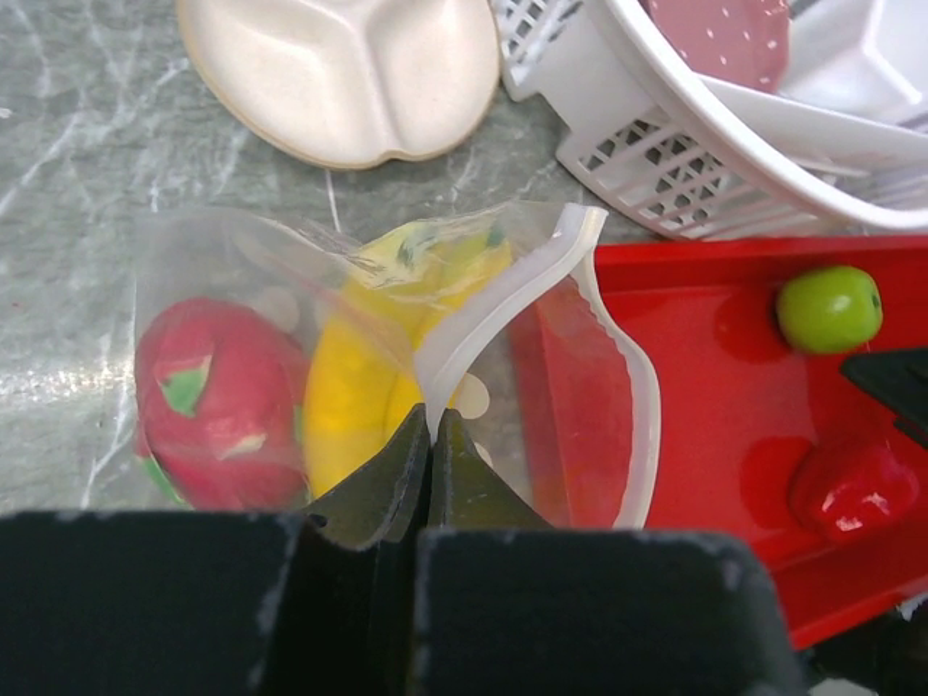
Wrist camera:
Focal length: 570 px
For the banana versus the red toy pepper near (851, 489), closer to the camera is the banana.
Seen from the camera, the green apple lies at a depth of 46 cm.
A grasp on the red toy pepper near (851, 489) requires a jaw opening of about 9 cm.
